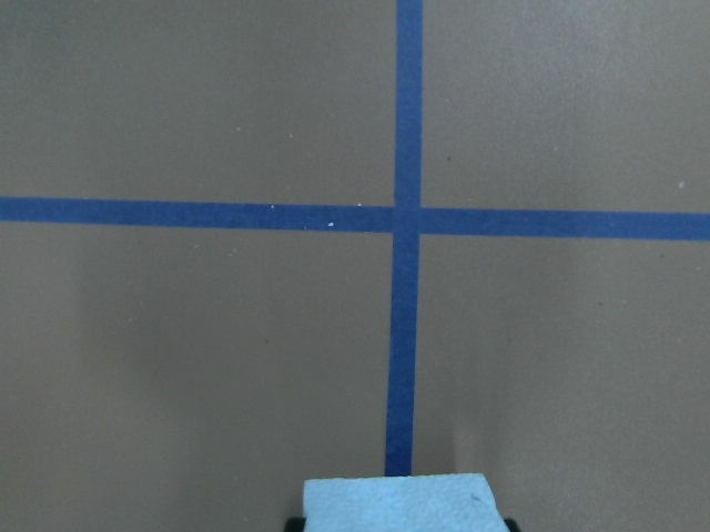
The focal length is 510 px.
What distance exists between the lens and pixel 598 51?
19.0 centimetres

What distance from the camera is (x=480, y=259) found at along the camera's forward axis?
0.192 m

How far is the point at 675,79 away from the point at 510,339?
0.114m

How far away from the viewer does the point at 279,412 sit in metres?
0.196

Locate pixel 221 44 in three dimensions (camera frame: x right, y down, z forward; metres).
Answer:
(-0.053, -0.087, 0.202)

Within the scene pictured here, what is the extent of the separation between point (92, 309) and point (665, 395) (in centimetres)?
21.9

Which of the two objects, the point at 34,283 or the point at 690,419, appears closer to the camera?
the point at 690,419

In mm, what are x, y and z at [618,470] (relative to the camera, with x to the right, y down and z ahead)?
(96, 75, 186)

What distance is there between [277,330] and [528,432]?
0.101m

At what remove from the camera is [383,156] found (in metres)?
0.196

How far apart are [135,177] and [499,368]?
0.159m

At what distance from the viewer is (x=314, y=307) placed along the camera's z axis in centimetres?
19.6

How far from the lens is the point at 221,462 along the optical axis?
0.646 feet

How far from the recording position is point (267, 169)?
199 millimetres

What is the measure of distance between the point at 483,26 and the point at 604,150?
65mm

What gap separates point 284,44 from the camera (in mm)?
200

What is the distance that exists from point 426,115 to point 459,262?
57mm

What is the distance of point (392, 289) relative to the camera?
0.194m

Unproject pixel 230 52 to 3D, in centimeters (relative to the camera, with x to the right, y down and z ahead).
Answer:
(-4.9, -8.4, 20.2)
